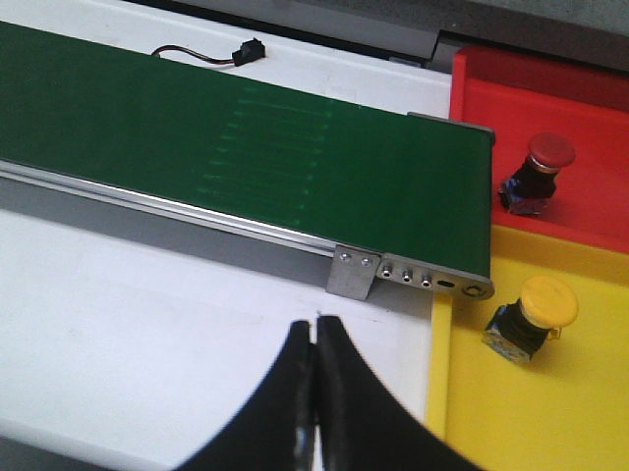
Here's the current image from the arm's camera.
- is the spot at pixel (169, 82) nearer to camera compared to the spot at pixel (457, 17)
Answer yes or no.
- Yes
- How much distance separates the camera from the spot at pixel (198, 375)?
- 350 mm
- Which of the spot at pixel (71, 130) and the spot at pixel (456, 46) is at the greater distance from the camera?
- The spot at pixel (456, 46)
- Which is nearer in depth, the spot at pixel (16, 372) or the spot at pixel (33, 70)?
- The spot at pixel (16, 372)
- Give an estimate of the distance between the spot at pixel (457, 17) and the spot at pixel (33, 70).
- 411 mm
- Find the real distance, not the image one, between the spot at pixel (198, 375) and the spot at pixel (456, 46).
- 446 mm
